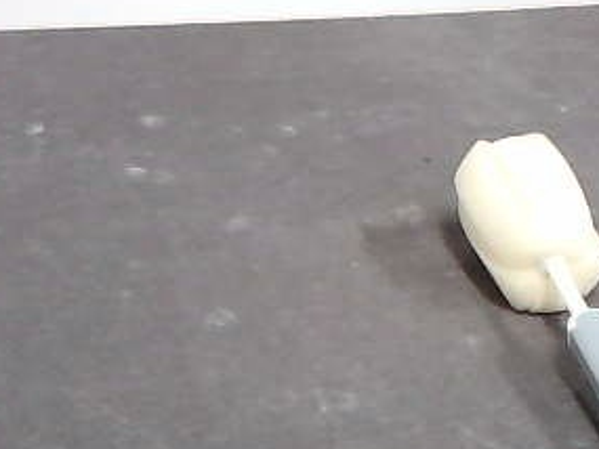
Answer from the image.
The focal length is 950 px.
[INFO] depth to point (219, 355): 36.9 cm
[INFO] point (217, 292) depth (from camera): 41.1 cm
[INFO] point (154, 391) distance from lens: 34.8 cm
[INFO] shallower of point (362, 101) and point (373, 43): Point (362, 101)
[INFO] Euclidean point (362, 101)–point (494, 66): 12.7 cm
